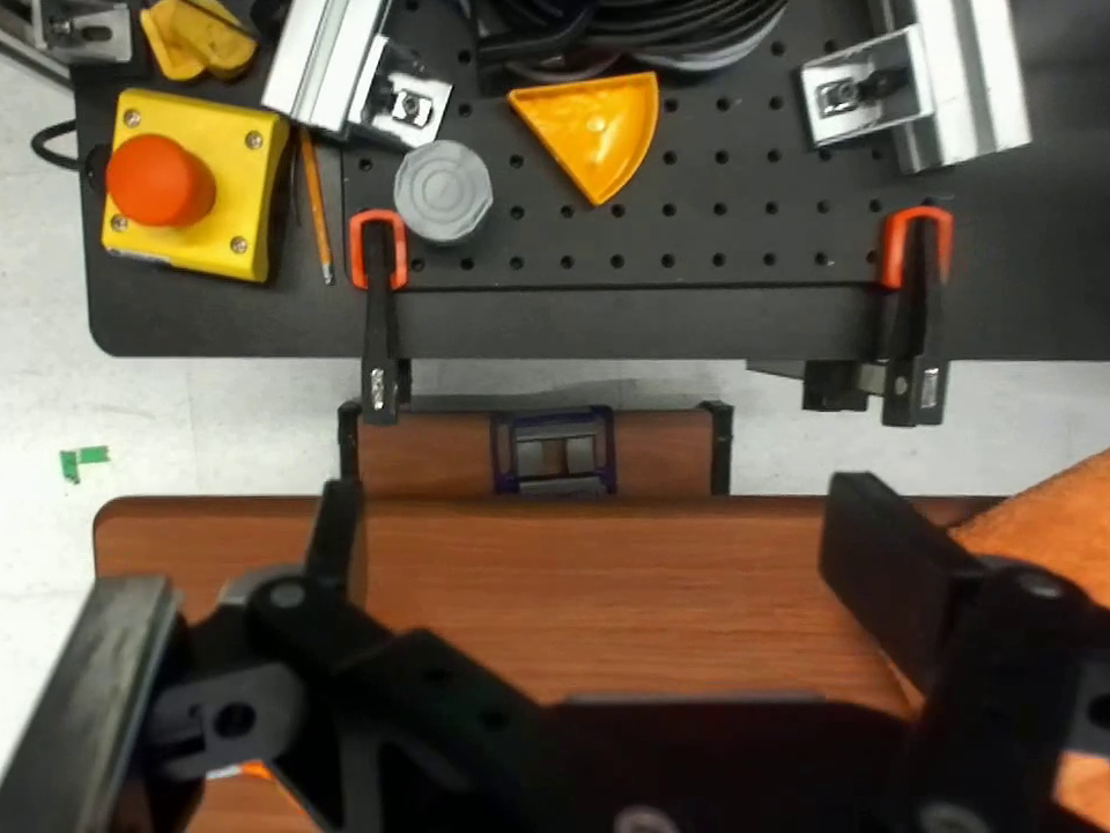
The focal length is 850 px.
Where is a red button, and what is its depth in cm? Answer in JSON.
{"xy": [160, 179], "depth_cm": 34.4}
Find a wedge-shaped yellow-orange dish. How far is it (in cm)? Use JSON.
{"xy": [594, 130], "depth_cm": 41.6}
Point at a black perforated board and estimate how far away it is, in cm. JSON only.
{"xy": [695, 236], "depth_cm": 42.8}
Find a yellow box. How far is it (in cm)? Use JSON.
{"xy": [232, 192], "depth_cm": 38.4}
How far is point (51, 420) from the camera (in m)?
1.188
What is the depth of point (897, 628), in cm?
13.7
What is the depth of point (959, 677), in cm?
9.1
